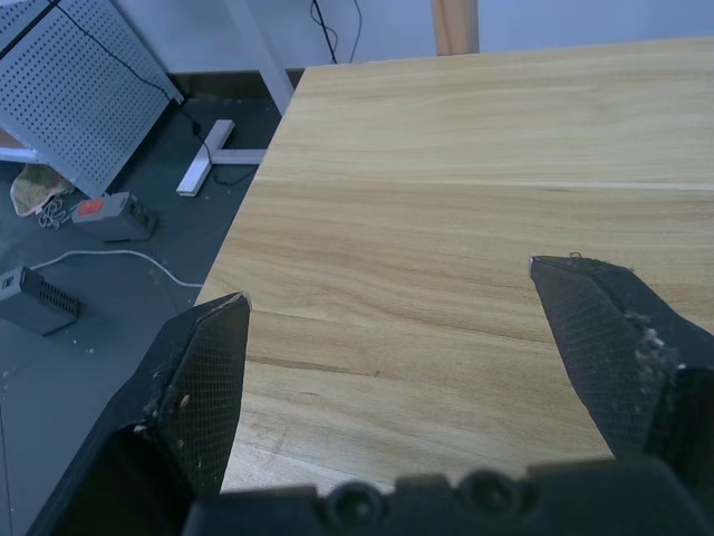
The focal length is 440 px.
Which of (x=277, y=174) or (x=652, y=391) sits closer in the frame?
(x=652, y=391)

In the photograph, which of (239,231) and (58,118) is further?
(58,118)

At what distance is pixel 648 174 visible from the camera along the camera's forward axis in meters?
0.208

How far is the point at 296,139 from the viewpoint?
0.293 meters

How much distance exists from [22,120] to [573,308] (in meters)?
1.370

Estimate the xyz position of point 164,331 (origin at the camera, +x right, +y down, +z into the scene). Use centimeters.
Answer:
(-3.6, 1.2, 8.1)

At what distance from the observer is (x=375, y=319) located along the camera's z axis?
7.96 inches

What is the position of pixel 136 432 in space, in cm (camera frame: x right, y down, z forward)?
(-3.3, 2.5, 6.4)

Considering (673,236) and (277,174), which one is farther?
(277,174)

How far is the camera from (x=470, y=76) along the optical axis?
28.1 cm

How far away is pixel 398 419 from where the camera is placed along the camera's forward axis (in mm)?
175

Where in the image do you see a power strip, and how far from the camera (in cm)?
(107, 213), 112.6 cm

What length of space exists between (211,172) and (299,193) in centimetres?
111.9

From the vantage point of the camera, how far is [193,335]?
0.075m

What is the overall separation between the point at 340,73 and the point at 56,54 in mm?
1152

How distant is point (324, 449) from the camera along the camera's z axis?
17.5cm

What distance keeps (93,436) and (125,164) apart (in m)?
1.543

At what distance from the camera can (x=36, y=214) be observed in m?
1.375
